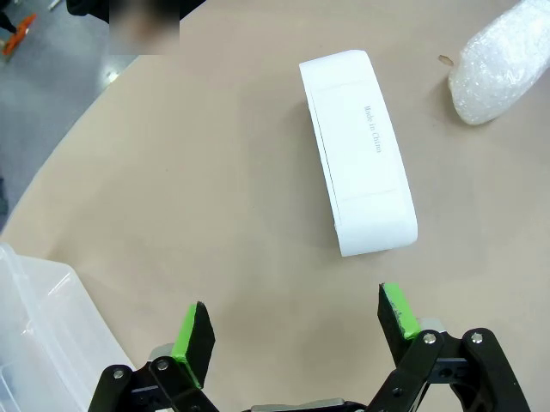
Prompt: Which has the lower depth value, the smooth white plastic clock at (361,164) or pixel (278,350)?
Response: The smooth white plastic clock at (361,164) is in front.

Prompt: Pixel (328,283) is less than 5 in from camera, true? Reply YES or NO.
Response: NO

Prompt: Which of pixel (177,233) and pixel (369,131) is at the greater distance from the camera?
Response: Pixel (177,233), by depth.

